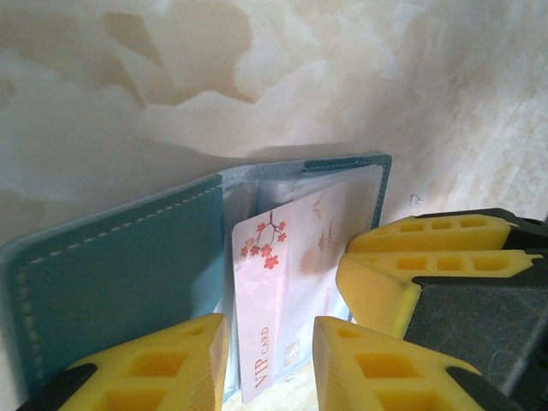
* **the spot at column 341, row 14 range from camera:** 11.4 cm
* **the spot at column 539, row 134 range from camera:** 32.3 cm
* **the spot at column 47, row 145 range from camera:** 7.5 cm
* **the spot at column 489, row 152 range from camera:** 25.4 cm
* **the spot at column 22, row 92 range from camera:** 6.9 cm
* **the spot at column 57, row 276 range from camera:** 6.9 cm
